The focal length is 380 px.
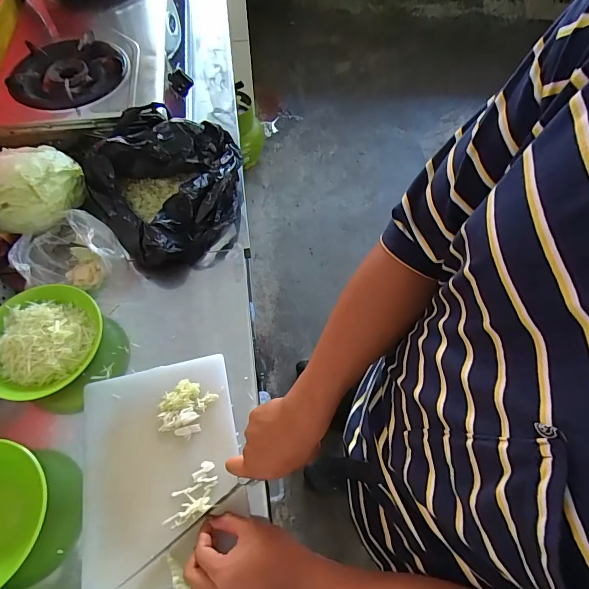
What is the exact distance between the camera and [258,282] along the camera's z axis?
1.495 m

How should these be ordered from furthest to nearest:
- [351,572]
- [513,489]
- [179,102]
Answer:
[179,102] > [351,572] > [513,489]

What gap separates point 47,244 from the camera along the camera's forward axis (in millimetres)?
630

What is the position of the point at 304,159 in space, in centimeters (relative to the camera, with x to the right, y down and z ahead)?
(4.9, -64.4, 180.6)

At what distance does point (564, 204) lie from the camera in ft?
0.677

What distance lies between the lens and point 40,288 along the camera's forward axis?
0.576m

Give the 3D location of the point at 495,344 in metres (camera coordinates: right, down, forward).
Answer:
(0.134, 0.033, 0.252)

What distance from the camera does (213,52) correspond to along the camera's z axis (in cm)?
93.3

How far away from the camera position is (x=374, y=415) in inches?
16.70

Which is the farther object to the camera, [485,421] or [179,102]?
[179,102]

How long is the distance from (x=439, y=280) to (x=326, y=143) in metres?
1.653

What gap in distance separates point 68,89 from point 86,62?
0.257 ft

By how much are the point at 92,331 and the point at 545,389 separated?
56.5cm

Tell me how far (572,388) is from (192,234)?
581 mm

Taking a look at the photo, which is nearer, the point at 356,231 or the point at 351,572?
the point at 351,572

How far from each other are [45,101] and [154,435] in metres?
0.629

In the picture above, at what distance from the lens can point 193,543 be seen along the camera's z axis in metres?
0.464

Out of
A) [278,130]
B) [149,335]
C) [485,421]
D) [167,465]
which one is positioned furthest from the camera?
[278,130]

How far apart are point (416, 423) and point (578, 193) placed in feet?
0.706

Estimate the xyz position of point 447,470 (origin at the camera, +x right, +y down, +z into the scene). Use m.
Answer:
(0.117, 0.135, 0.290)

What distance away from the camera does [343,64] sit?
2.099 m

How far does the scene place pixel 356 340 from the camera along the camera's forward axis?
40.5 centimetres
